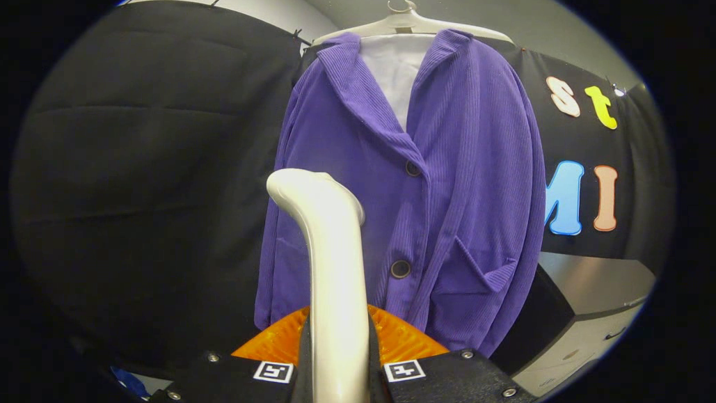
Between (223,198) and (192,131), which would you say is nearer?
(192,131)

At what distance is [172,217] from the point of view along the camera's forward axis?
0.566 m

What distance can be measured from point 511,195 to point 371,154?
171 mm

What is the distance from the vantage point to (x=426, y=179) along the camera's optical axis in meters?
0.228

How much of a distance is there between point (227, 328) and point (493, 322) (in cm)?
98.4

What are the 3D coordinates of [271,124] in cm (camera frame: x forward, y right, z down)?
(87.7, -36.2, -38.0)

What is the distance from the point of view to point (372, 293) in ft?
0.831

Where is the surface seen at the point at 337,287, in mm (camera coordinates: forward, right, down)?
(110, -10, 51)

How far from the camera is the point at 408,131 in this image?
0.836 ft

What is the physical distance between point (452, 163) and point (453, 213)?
6.2 cm

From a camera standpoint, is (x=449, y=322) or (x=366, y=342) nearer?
(x=366, y=342)

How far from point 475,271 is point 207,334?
101.9 centimetres

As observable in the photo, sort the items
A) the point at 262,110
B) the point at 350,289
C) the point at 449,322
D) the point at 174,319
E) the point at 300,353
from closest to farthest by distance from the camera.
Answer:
the point at 300,353 < the point at 350,289 < the point at 449,322 < the point at 174,319 < the point at 262,110

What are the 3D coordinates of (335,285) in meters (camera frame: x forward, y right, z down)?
(0.111, -0.011, 0.050)

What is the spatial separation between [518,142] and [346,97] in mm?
214

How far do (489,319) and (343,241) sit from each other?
0.225 m

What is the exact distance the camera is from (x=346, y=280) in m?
0.113

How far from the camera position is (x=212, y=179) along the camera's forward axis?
2.217ft

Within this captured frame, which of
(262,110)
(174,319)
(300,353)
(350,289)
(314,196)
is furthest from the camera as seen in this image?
(262,110)

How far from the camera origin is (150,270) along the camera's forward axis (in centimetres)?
48.9

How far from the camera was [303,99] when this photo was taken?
0.309 metres

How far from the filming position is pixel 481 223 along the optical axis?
0.221m

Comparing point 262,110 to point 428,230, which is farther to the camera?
point 262,110
